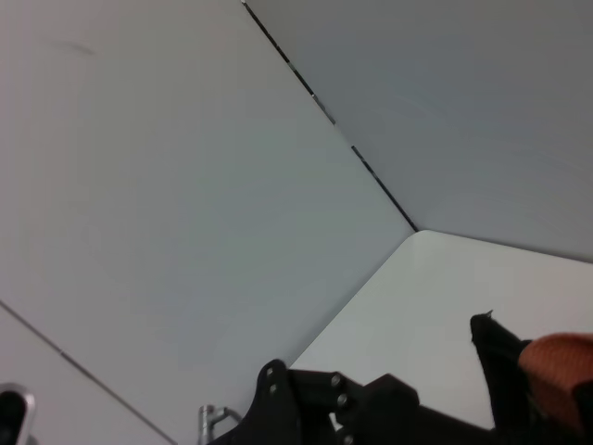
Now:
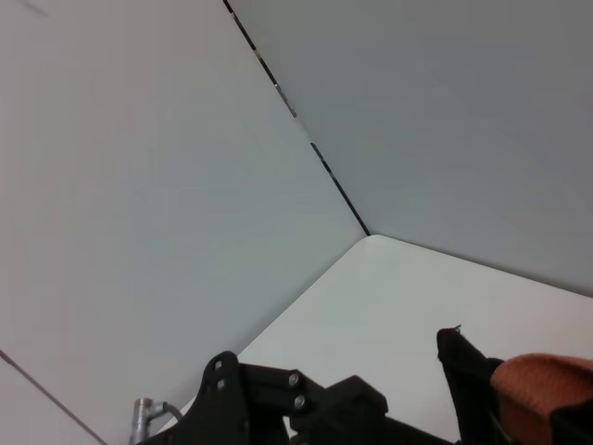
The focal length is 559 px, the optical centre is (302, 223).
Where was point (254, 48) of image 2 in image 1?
[287, 60]
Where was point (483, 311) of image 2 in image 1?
[534, 297]
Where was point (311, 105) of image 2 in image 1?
[347, 110]
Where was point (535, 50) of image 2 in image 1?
[554, 36]
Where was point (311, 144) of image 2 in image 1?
[352, 147]
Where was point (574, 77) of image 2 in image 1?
out of view
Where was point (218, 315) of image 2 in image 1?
[275, 320]
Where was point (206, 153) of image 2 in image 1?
[250, 166]
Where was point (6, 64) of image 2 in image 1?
[62, 102]
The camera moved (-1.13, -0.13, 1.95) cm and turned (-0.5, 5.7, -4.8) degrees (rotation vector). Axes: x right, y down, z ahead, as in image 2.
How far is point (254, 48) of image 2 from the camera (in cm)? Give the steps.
Match in image 1: (287, 60)
Lens distortion: small
Without the rotation = (287, 60) rotated by (0.5, -5.7, 4.8) degrees = (245, 51)
Shift in x = 245 - 254 = -9 px, too small to triangulate
Depth: about 64.8 cm
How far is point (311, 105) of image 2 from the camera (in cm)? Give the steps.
Match in image 1: (347, 110)
Lens distortion: small
Without the rotation = (347, 110) rotated by (0.5, -5.7, 4.8) degrees = (301, 107)
Shift in x = 301 - 311 = -10 px
Pixels from centre = 301 - 302 = -1 px
Depth = (focal length * move right - pixels from centre * move ahead) / shift = (559 * (-1.13) - (-1) * 1.95) / (-10) = (-631.67 - (-1.95)) / (-10) = -629.72 / (-10) = 63.0 cm
